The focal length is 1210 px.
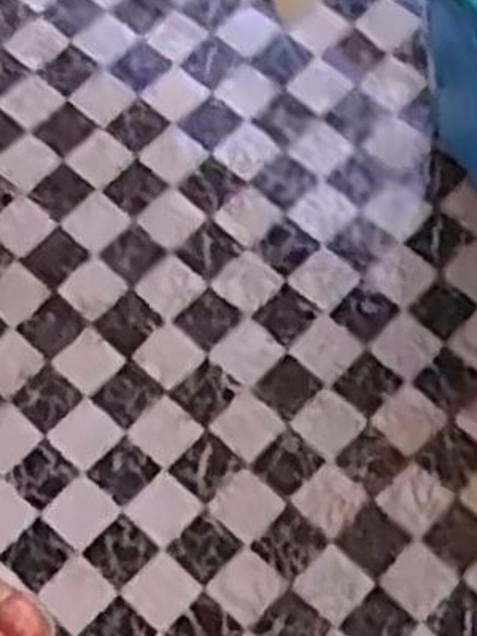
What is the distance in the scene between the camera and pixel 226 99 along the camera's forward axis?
1.193 meters

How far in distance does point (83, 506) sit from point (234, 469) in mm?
130

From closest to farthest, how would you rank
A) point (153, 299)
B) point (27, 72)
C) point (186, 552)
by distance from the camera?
point (186, 552) < point (153, 299) < point (27, 72)

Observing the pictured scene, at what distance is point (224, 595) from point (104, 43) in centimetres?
57.2

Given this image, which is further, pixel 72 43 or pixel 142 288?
pixel 72 43

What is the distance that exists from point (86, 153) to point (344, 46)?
26.9cm

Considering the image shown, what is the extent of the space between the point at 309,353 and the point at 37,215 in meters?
0.294

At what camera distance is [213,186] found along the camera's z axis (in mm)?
1157

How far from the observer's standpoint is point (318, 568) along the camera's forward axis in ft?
3.202

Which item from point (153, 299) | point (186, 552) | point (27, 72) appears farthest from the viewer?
point (27, 72)

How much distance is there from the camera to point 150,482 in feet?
3.379

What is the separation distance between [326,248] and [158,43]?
288mm

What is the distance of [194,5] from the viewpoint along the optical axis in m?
1.282

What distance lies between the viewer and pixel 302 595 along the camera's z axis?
968 mm

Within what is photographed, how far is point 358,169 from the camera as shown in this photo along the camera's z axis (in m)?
1.144

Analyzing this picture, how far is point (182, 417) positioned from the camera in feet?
3.447

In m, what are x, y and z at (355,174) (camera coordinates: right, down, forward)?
(0.109, -0.134, 1.143)

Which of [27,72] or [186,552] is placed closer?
[186,552]

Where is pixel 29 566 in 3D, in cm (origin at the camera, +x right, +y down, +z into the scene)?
(-17.1, 20.5, 100.9)

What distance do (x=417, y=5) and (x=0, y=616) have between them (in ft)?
2.328

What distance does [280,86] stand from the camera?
1188mm

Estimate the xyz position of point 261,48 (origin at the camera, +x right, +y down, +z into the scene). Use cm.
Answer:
(2.4, -26.0, 120.6)
